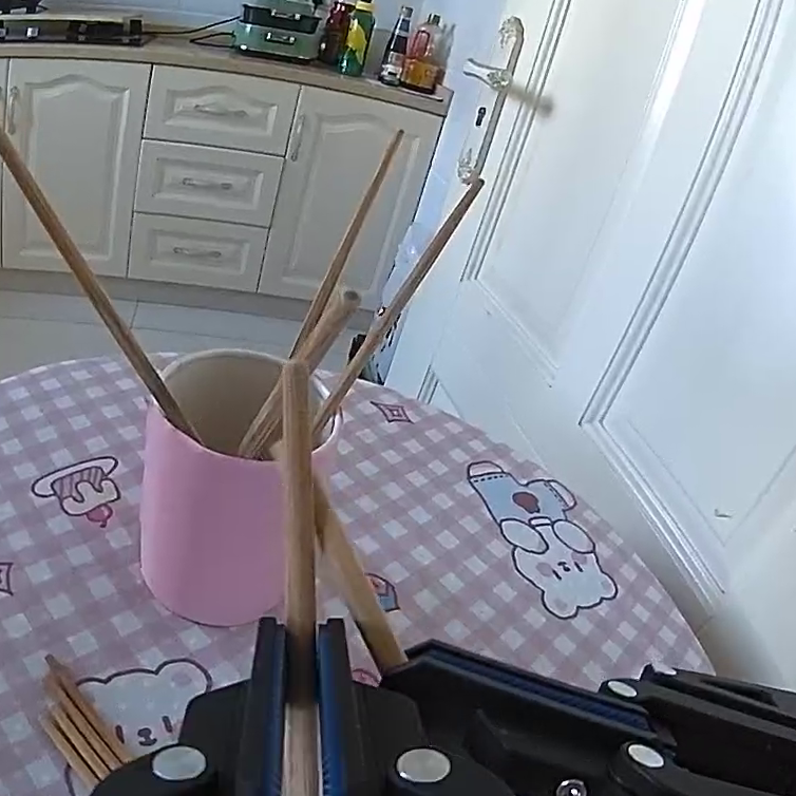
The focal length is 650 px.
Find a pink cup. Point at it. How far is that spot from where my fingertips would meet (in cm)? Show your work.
Where the fingertips would meet: pixel (300, 645), depth ≈ 13.1 cm
Pink cup: pixel (211, 513), depth ≈ 25.9 cm
Ahead = object depth - fingertip depth = 25.9 - 13.1 = 12.8 cm
Right of the fingertips ≈ -3.6 cm
Down from the fingertips ≈ -1.9 cm
Straight-line distance = √(ahead² + right² + down²) = √(12.8² + (-3.6)² + (-1.9)²) = 13.4 cm
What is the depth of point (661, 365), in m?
0.53
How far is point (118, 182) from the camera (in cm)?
165.4
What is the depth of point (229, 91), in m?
1.51
